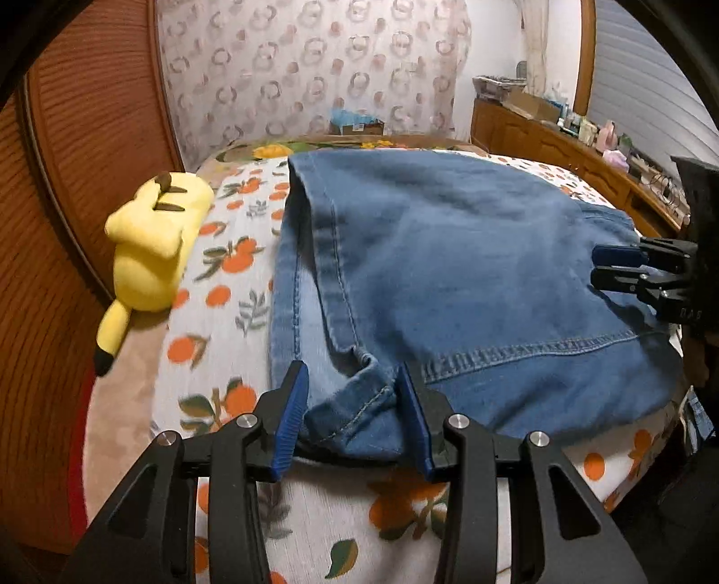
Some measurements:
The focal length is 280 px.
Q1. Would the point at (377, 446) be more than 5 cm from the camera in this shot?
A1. yes

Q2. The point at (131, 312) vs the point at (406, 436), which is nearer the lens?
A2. the point at (406, 436)

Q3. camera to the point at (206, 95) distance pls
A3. around 130.3 cm

